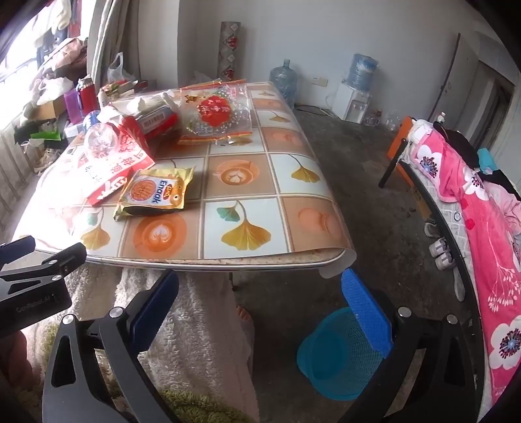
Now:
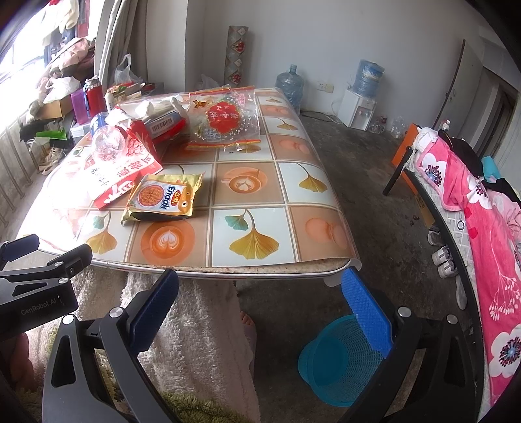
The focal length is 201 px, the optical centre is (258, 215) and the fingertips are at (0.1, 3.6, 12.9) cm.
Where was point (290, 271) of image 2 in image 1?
[283, 261]
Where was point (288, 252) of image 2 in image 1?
[280, 243]
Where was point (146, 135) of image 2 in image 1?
[137, 130]
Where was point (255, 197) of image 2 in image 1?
[247, 189]
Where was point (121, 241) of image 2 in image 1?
[114, 236]
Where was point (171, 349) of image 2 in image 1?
[166, 344]
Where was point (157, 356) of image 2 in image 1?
[152, 351]
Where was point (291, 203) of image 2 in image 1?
[283, 194]
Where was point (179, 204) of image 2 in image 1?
[171, 197]
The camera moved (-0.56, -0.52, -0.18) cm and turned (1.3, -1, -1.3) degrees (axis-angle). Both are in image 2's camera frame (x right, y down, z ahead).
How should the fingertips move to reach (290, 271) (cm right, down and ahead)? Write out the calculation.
Same point in image 1: (283, 261)
Lens distortion: small
Corrected for the turn = (283, 261) rotated by (-1.3, 1, 1.3) degrees = (286, 267)
Disparity in x = 286 - 290 = -4 px, too small to triangulate
Estimated depth ≈ 21.1 cm
Right of the camera ≈ 3.5 cm
Down from the camera ≈ 6.1 cm
From the fingertips = (right, down, depth) - fingertips = (3.5, 6.1, 21.1) - (0.1, 3.6, 12.9) = (3.4, 2.5, 8.2) cm
Between the fingers? no
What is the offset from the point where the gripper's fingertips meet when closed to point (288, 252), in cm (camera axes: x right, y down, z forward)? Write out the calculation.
Same point in image 1: (280, 243)
Lens distortion: small
Corrected for the turn = (280, 243) rotated by (-1.3, 1, 1.3) degrees = (283, 248)
Disparity in x = 283 - 288 = -5 px, too small to triangulate
Estimated depth ≈ 22.0 cm
Right of the camera ≈ 3.4 cm
Down from the camera ≈ 4.2 cm
From the fingertips = (right, down, depth) - fingertips = (3.4, 4.2, 22.0) - (0.1, 3.6, 12.9) = (3.3, 0.6, 9.1) cm
Between the fingers? no
